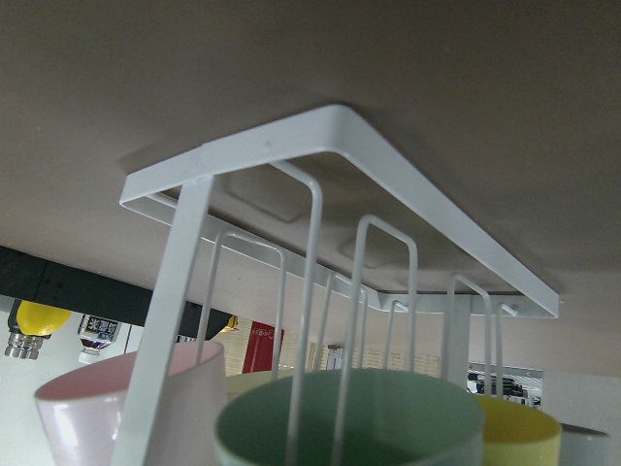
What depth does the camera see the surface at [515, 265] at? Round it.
Roughly 0.22 meters
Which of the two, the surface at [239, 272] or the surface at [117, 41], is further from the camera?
The surface at [239, 272]
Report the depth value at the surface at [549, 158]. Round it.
Roughly 0.14 meters
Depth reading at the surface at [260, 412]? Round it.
Roughly 0.15 meters
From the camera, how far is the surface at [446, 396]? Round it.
Roughly 0.15 meters
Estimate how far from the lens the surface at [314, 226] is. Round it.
Roughly 0.15 meters
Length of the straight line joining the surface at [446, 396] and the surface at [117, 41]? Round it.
Roughly 0.14 meters
